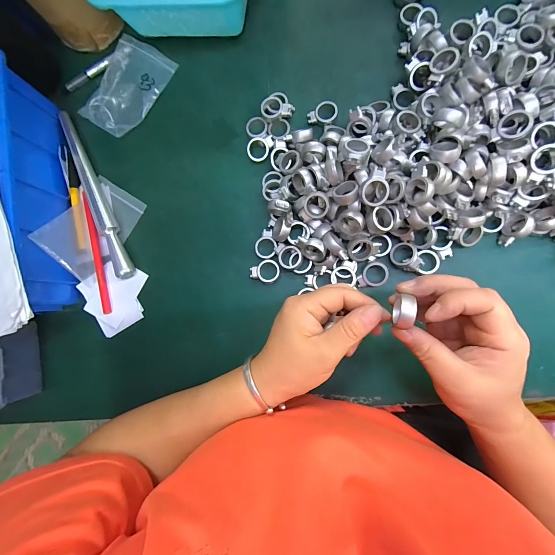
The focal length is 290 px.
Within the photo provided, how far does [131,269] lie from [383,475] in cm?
32.2

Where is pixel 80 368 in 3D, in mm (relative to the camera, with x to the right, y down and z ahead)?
(-247, 114, 356)

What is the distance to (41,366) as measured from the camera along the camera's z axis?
1.187ft

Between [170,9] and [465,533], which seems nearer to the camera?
[465,533]

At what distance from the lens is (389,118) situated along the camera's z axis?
0.291 m

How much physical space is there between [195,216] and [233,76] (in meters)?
0.183

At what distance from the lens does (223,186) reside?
0.348m

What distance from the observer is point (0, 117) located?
29.2cm

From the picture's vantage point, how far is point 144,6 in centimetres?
32.2

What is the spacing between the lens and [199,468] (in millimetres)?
180

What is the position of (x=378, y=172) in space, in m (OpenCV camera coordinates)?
(0.091, -0.095, 0.257)

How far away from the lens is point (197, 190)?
1.151 ft

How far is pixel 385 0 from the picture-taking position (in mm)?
337

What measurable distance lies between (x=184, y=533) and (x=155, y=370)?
222 millimetres

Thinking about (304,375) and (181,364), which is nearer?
(304,375)

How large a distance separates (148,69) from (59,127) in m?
0.137

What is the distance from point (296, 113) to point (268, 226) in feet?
0.463

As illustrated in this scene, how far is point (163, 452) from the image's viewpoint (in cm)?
22.9

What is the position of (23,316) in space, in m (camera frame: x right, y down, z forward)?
(-0.239, 0.036, 0.269)

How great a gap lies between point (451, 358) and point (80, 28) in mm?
539
